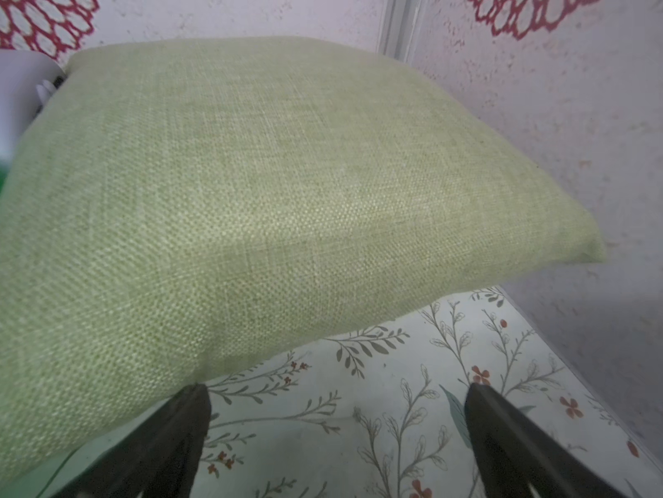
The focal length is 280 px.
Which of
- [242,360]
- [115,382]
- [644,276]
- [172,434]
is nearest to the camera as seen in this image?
[172,434]

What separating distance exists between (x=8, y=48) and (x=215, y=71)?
34.5 centimetres

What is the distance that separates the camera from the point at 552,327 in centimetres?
28.8

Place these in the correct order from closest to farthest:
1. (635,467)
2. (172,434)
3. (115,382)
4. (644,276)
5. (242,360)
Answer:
1. (172,434)
2. (115,382)
3. (242,360)
4. (635,467)
5. (644,276)

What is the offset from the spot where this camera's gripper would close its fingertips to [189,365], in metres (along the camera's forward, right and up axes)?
(0.018, -0.060, 0.005)

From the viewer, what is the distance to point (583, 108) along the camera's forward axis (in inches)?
9.29

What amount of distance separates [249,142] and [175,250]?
61mm

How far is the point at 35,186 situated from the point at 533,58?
1.283 feet

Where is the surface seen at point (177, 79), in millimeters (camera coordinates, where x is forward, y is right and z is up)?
(170, -94, 96)

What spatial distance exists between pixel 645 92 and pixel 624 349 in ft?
0.634

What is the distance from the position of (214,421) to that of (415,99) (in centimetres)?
24.3

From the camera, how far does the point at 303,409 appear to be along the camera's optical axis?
176 mm

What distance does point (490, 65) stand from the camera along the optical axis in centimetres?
31.1

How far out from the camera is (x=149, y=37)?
0.358m

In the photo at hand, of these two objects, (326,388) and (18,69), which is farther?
(18,69)

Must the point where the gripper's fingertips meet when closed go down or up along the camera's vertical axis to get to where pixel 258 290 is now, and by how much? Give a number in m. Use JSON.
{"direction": "up", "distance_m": 0.033}

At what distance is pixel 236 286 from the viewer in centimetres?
11.2

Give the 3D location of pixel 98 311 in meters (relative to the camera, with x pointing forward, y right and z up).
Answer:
(0.099, -0.082, -0.020)

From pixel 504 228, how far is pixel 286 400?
0.172 meters

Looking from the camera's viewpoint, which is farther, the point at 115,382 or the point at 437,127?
the point at 437,127

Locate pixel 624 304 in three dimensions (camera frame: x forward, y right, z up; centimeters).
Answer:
(23.1, 24.9, -4.4)

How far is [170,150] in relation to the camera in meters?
0.125

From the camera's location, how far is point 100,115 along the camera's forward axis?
14.3 cm

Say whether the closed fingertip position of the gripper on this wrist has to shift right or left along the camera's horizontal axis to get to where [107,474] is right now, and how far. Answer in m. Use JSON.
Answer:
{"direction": "left", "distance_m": 0.050}

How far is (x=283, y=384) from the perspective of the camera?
0.606 feet

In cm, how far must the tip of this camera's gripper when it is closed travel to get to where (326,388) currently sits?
9.8
